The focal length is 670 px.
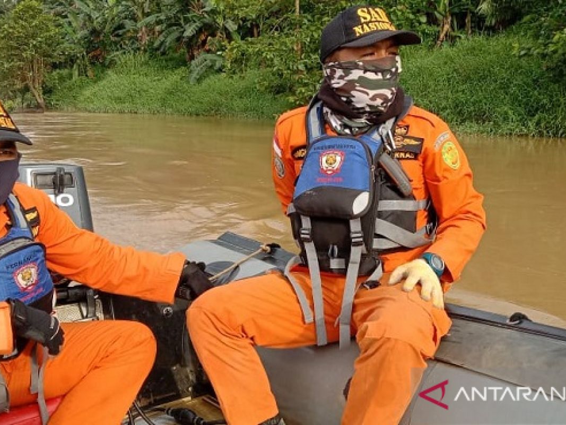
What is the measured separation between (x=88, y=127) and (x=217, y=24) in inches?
199

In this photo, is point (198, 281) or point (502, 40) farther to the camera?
point (502, 40)

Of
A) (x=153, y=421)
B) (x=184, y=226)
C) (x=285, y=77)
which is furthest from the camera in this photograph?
(x=285, y=77)

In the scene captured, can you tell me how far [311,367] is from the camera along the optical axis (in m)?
2.05

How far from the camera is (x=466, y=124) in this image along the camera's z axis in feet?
35.8

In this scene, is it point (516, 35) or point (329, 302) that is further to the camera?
point (516, 35)

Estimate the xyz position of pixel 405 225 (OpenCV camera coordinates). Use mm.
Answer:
(384, 41, 2112)

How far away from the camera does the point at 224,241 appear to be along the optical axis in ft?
10.1

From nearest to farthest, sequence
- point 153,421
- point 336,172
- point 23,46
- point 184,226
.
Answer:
point 336,172, point 153,421, point 184,226, point 23,46

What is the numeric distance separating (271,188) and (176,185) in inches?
44.5

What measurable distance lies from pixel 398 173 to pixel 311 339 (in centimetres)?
58

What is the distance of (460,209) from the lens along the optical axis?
2.12m

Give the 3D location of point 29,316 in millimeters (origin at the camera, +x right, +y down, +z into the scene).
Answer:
(-725, 297, 1907)

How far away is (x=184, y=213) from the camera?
6.38m

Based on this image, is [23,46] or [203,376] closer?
[203,376]

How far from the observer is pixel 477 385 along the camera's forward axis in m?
1.70

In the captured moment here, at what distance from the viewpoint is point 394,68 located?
86.1 inches

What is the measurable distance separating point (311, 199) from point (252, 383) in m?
0.57

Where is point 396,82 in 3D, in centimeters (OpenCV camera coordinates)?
(37, -42, 218)

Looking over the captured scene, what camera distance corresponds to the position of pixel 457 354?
1816 mm

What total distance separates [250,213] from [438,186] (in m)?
4.29

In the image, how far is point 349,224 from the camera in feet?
6.65

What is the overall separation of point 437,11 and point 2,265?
503 inches
